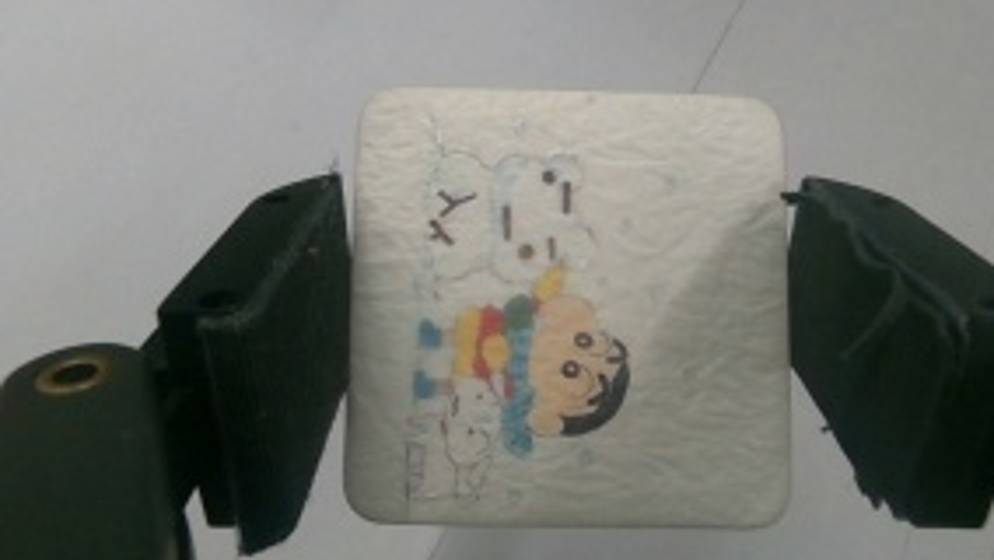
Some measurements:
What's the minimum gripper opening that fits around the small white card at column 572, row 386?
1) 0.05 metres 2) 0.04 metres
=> 1)
